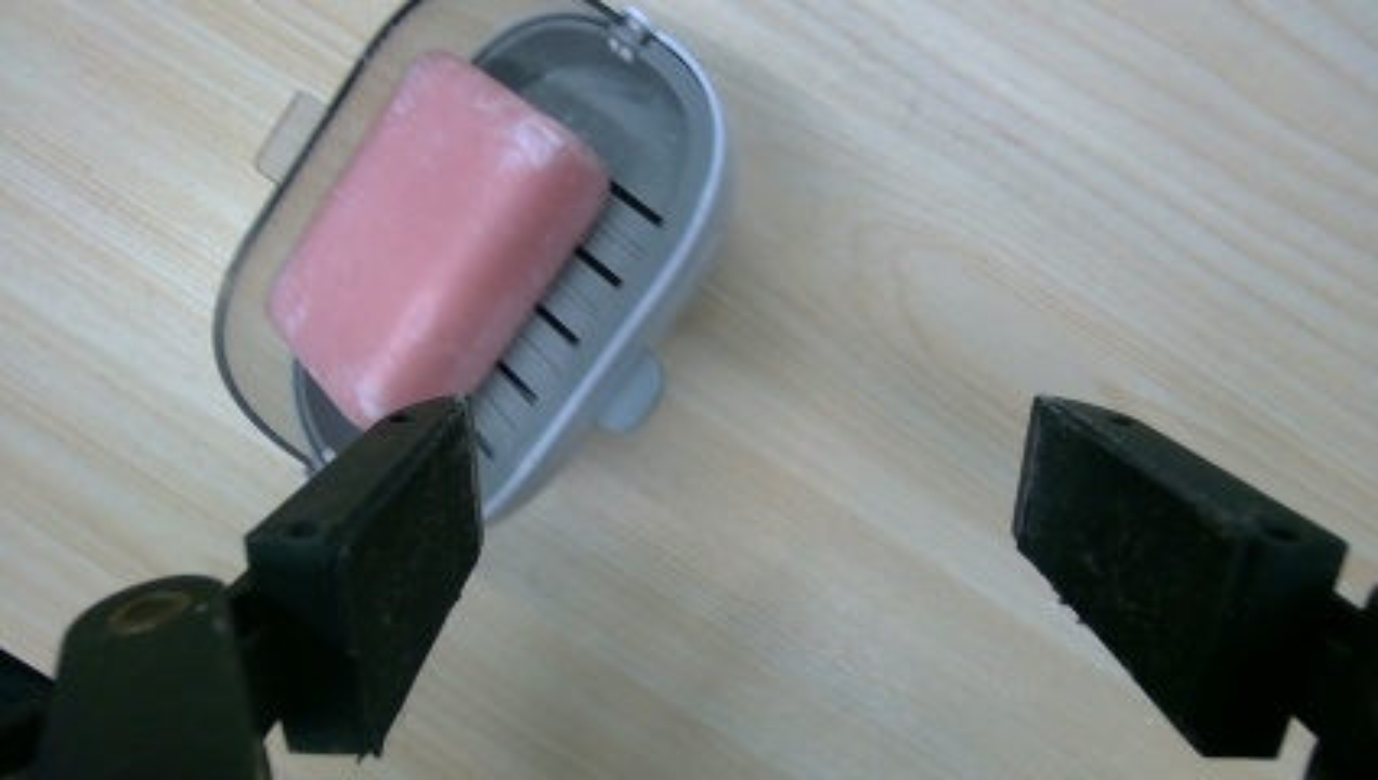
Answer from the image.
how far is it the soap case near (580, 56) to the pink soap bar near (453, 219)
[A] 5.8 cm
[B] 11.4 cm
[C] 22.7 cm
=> A
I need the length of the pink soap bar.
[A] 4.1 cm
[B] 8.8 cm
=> B
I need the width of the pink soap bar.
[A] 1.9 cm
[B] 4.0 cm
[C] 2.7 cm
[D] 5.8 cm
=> D
